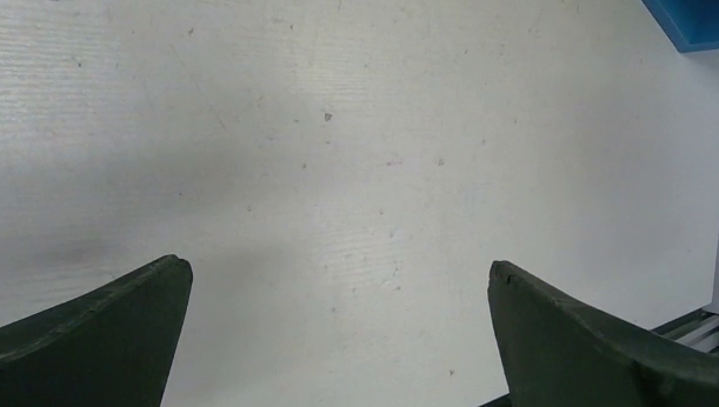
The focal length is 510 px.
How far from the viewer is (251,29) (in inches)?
10.26

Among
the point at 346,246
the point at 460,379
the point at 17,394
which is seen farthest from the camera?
the point at 460,379

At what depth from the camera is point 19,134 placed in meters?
0.207

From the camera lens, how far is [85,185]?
0.223 metres

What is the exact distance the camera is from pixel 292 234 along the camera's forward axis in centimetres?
28.7

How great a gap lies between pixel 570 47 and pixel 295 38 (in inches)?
9.95

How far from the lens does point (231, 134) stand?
0.854 feet

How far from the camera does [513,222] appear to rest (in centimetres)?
39.9

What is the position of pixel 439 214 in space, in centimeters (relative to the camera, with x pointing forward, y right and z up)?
(35.2, 5.5, -0.8)

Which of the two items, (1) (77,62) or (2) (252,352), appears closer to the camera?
(1) (77,62)

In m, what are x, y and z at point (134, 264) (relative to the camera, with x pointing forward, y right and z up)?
(0.239, -0.107, -0.029)

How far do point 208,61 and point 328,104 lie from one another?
0.235ft

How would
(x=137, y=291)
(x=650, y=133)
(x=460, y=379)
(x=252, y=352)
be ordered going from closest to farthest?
(x=137, y=291) < (x=252, y=352) < (x=460, y=379) < (x=650, y=133)

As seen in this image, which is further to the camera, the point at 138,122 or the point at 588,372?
the point at 138,122

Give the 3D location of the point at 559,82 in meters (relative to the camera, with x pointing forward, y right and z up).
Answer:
(0.414, 0.162, 0.097)

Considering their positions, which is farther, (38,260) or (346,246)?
(346,246)

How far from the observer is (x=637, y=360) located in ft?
0.249

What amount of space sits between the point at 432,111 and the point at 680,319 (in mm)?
480

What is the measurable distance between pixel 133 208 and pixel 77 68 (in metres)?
0.066

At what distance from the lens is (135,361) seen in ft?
0.375

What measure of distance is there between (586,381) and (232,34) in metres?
0.228

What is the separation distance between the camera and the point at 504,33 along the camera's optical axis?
1.212 feet

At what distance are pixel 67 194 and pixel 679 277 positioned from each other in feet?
2.041
